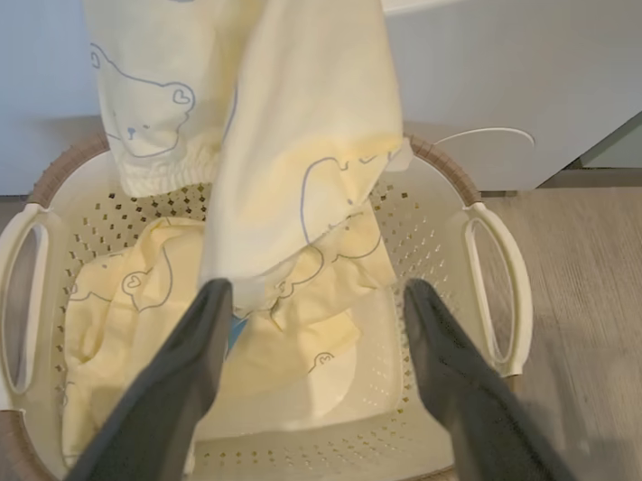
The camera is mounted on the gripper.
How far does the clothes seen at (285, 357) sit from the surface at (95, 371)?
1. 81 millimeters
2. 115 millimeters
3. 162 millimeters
3
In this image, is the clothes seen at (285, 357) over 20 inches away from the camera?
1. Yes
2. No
2
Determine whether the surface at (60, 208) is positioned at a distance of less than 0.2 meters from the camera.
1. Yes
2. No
2
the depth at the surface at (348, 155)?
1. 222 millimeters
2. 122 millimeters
1
